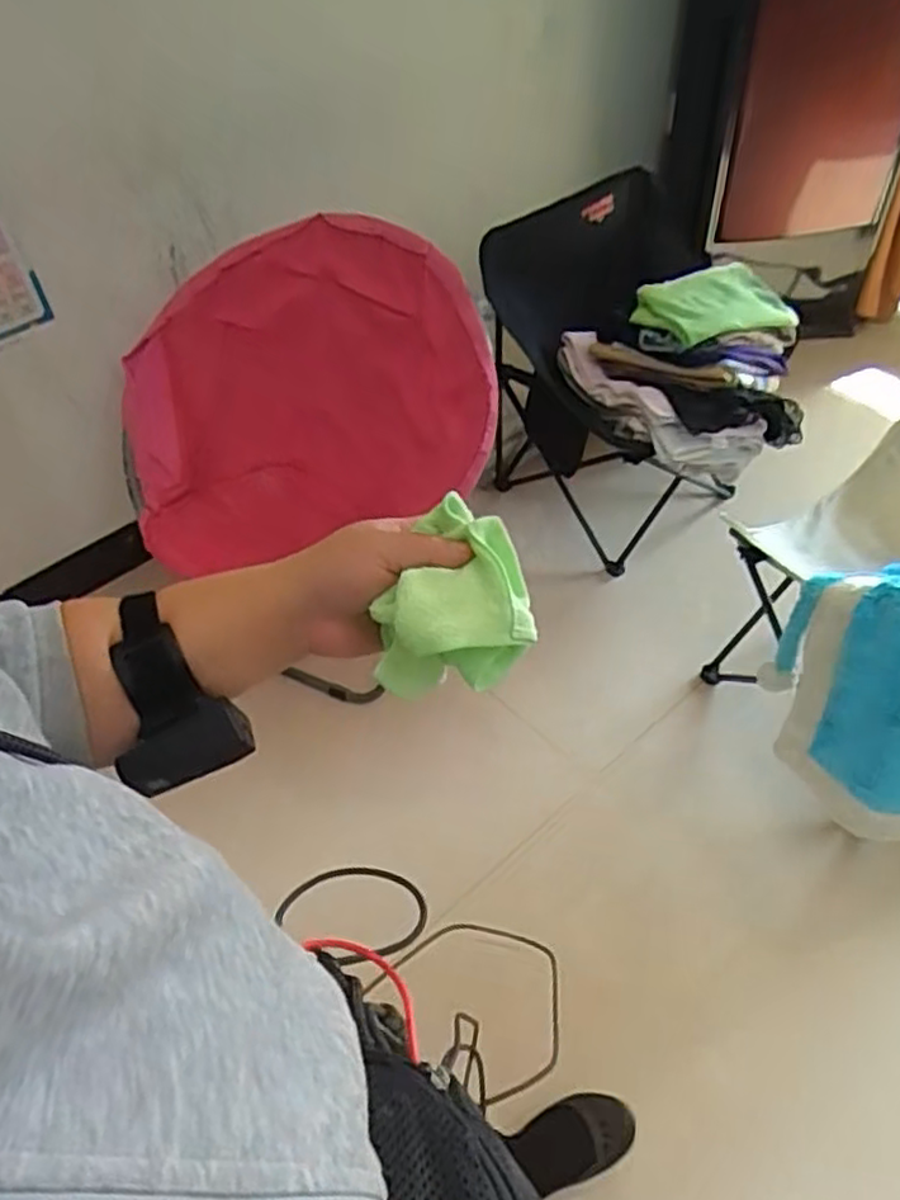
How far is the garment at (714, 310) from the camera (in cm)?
167.6
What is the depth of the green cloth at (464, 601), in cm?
47.1
